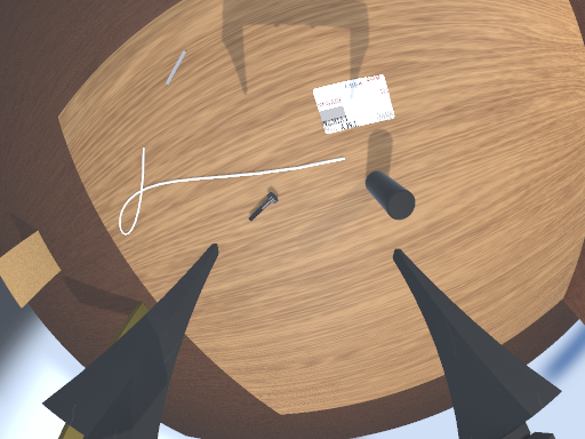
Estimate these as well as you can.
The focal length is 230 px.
> Please report the distance between the lens and the card at pixel column 353, row 103. Answer in a sentence.
The camera is separated from the card at pixel column 353, row 103 by 0.235 metres.
> Please report the distance between the lens and the bolt at pixel column 265, row 205. Answer in a sentence.
The camera is separated from the bolt at pixel column 265, row 205 by 0.279 metres.
> Please report the distance between the lens and point column 250, row 89. Answer in a sentence.
The camera is separated from point column 250, row 89 by 0.233 metres.
> Please report the distance between the lens and point column 241, row 292. Answer in a sentence.
The camera is separated from point column 241, row 292 by 0.350 metres.
> Please report the distance between the lens and the cylinder at pixel column 391, row 194. Answer in a sentence.
The camera is separated from the cylinder at pixel column 391, row 194 by 0.198 metres.
